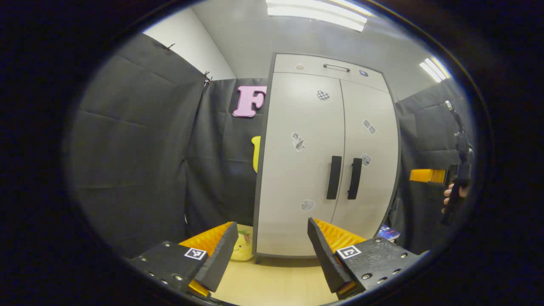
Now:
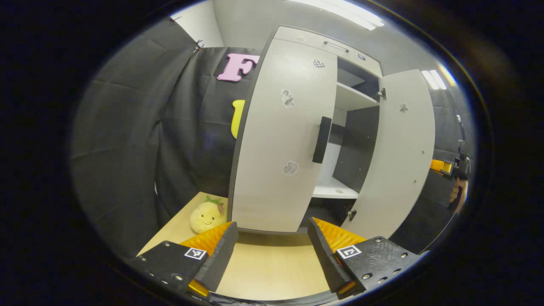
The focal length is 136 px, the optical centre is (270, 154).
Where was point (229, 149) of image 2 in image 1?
[254, 183]
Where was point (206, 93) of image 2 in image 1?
[225, 131]
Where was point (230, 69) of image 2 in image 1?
[243, 104]
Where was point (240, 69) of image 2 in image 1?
[253, 103]
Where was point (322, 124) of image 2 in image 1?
[333, 163]
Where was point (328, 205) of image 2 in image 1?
hidden
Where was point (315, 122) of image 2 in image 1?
[327, 161]
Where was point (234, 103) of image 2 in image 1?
[253, 139]
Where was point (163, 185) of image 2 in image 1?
[192, 216]
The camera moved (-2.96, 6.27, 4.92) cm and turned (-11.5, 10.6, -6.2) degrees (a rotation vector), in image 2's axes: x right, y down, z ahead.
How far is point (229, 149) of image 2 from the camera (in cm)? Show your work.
Same point in image 1: (254, 183)
Lens distortion: small
Without the rotation = (254, 183) rotated by (11.5, -10.6, 6.2) degrees = (227, 153)
Disparity in y = 153 - 149 = 4 px, too small to triangulate
Estimated depth ≈ 90.6 cm
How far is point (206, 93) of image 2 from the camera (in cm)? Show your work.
Same point in image 1: (225, 131)
Lens distortion: too large to triangulate
Estimated depth ≈ 81.7 cm
